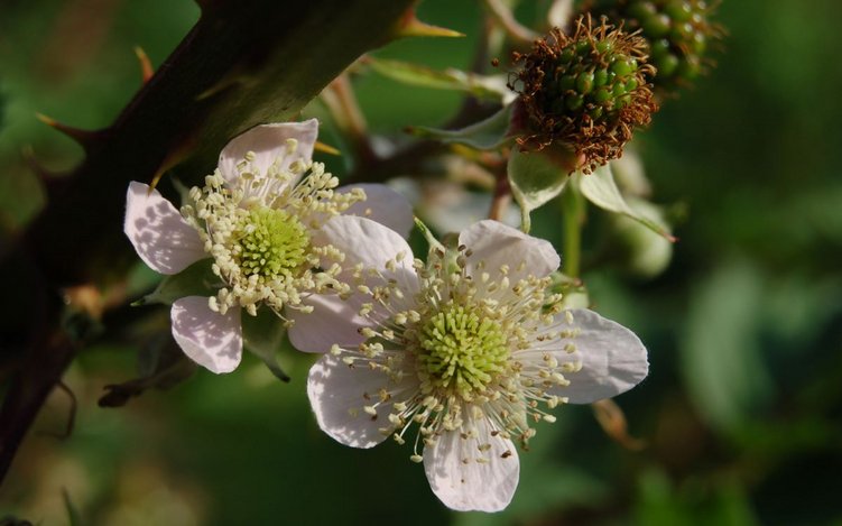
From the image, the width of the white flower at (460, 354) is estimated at 2.5 centimeters.
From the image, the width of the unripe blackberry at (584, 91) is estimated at 1.1 centimeters.
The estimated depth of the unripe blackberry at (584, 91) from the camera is 11.0 centimeters.
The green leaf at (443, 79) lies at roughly 11.9 centimeters from the camera.
